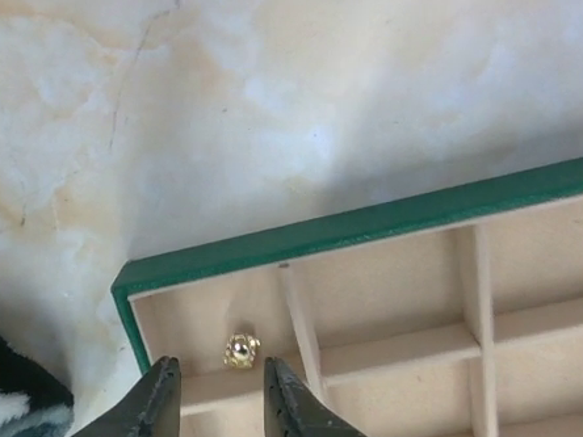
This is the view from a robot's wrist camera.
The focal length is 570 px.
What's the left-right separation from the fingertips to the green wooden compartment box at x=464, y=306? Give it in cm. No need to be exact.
7 right
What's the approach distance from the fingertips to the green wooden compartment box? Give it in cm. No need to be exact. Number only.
3
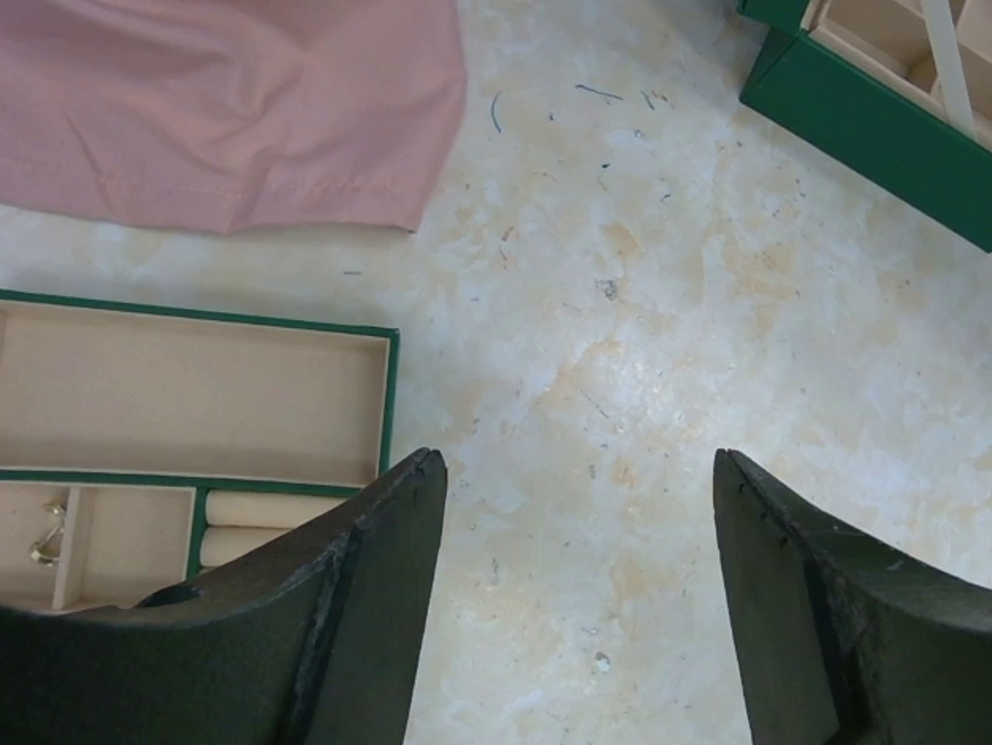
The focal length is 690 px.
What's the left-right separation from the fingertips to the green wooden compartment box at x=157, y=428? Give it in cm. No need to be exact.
17 left
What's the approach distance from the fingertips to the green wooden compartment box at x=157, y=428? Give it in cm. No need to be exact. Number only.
8
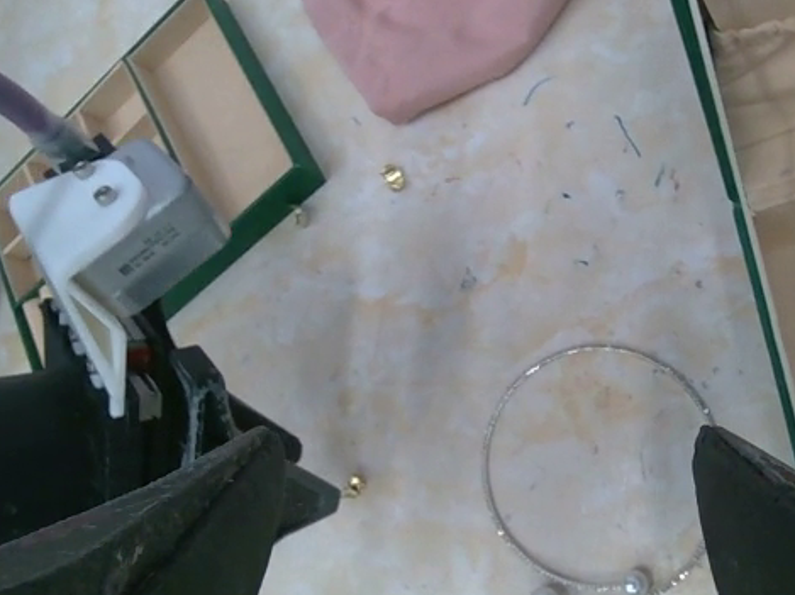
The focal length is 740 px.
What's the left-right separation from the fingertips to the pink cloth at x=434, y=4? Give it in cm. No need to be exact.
3 left
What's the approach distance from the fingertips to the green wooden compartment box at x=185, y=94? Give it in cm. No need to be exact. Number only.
33
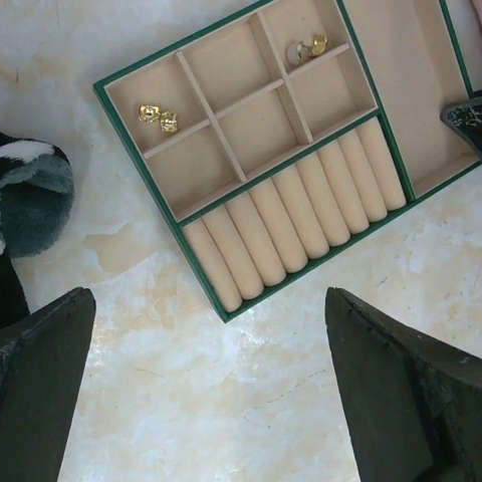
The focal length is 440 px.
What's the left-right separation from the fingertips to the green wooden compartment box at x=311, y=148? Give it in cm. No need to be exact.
6 right
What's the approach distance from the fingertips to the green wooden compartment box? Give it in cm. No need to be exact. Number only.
13
